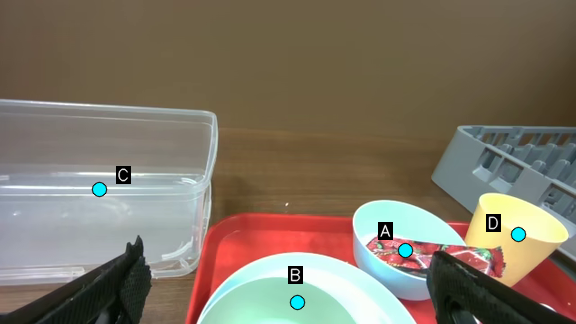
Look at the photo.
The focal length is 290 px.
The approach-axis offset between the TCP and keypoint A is 17 centimeters.
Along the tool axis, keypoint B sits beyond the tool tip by 10 centimeters.
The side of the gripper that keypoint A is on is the right.
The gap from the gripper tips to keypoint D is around 28 centimeters.
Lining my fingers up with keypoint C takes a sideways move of 15 centimeters left.
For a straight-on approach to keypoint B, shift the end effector 1 centimeter right and 14 centimeters down.
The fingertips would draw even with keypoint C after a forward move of 12 centimeters.
